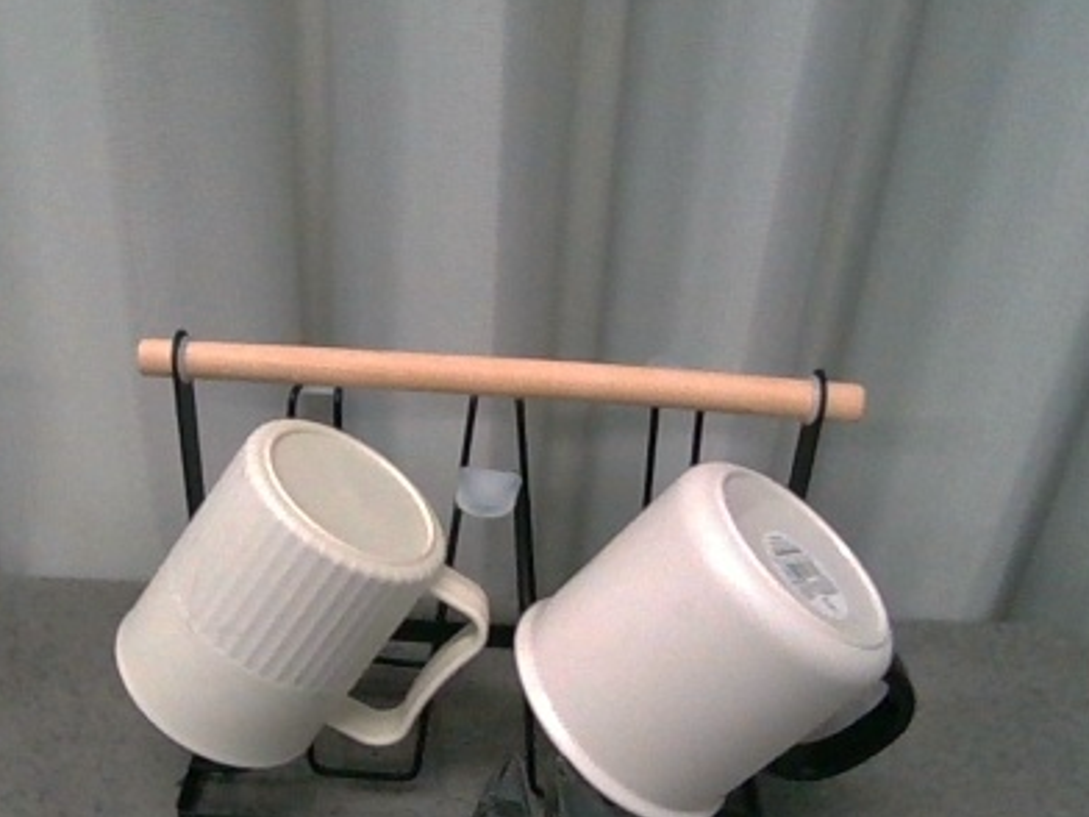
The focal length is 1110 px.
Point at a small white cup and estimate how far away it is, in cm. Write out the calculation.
Location: (726, 626)
Edge pixels: (610, 541), (789, 747)
Apparent size = sqrt((789 - 610)^2 + (747 - 541)^2) = 273 px
True size ≈ 8.4 cm
Distance from the camera = focal length * true size / apparent size = 1110 * 8.4 / 273 = 34.2 cm
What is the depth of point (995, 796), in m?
0.46
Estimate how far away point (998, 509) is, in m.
0.53
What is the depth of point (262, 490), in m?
0.34
